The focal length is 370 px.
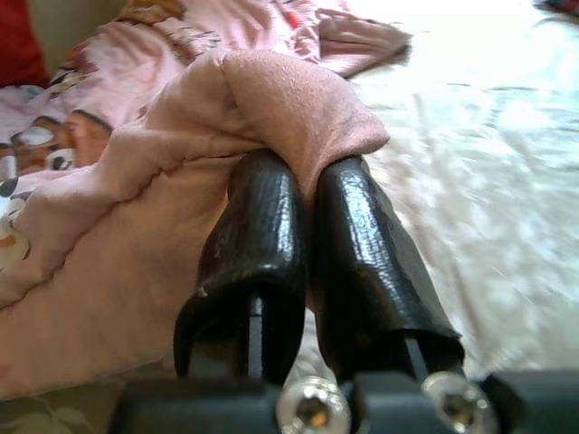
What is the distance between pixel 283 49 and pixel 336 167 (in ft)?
1.990

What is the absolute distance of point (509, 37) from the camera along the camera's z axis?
766 mm

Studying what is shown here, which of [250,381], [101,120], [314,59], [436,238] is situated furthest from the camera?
[314,59]

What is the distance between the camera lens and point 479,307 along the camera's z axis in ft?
1.263

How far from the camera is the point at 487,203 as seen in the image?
0.477 meters

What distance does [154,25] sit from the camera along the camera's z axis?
0.740 metres

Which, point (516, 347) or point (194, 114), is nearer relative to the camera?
point (194, 114)

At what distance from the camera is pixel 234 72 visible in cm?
8.4

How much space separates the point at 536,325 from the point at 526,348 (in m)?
0.032

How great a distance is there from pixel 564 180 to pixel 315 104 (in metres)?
0.579

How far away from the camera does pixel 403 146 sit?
544 mm

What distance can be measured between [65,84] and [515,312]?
748mm

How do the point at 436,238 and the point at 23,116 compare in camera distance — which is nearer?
the point at 436,238

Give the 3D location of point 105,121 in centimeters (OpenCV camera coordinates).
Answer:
(-26.6, -13.7, 53.2)

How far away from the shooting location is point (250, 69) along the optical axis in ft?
0.271

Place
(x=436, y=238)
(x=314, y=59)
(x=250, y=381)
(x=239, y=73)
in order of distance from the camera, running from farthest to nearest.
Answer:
(x=314, y=59) → (x=436, y=238) → (x=239, y=73) → (x=250, y=381)

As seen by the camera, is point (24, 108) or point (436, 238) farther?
point (24, 108)

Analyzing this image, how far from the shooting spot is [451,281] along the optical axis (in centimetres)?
40.4

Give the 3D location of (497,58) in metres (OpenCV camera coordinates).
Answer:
(0.426, -0.314, 0.714)

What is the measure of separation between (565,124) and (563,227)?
23.6 centimetres

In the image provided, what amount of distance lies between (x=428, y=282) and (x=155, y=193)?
0.260 feet

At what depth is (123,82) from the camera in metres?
0.611

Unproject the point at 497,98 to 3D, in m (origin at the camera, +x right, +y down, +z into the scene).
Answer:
(0.375, -0.206, 0.630)
